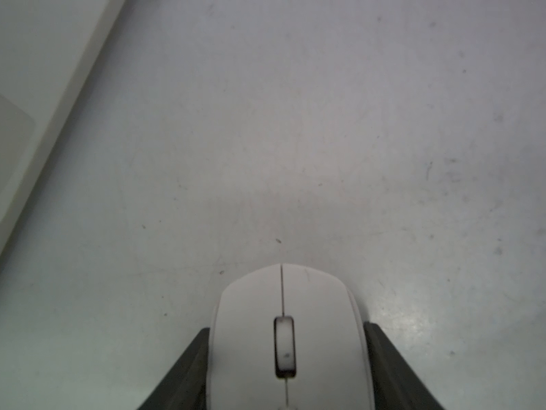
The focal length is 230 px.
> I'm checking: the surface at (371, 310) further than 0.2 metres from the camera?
No
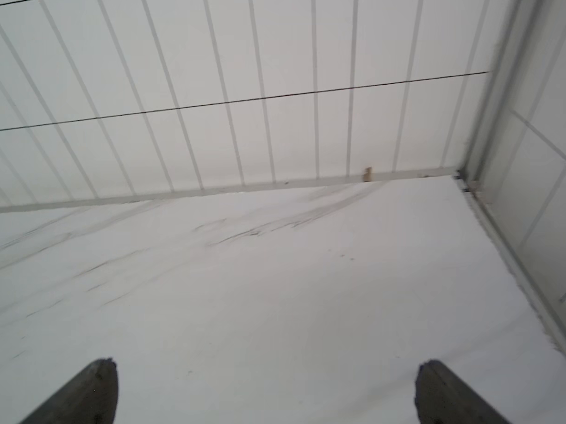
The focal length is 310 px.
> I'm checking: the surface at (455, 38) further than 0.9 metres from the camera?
No
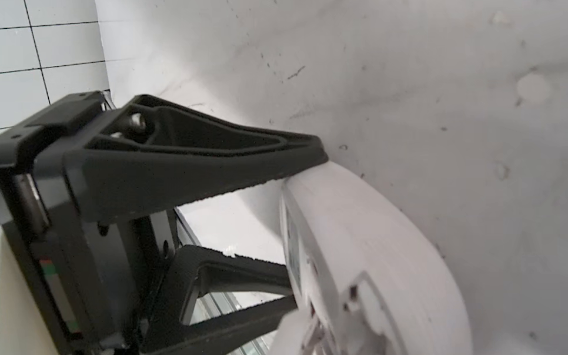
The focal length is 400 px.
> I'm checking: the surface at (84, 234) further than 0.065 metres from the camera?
Yes
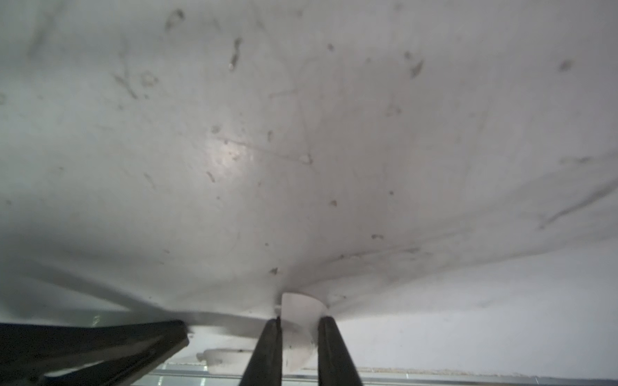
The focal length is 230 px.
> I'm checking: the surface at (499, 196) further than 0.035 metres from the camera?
Yes
